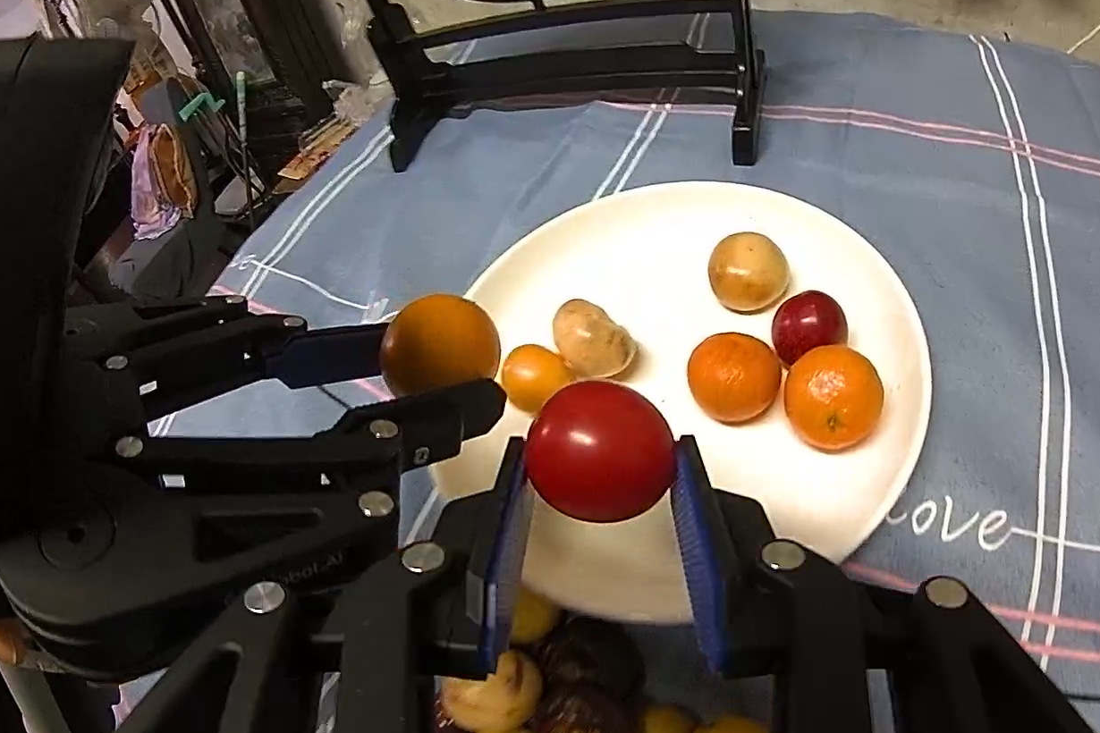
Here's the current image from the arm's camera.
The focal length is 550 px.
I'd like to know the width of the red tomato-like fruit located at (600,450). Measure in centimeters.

3.1 cm

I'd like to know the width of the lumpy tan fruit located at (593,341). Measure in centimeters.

3.2 cm

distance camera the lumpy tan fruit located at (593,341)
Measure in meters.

0.270 m

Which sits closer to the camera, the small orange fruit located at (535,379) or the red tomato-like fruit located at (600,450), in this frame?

The red tomato-like fruit

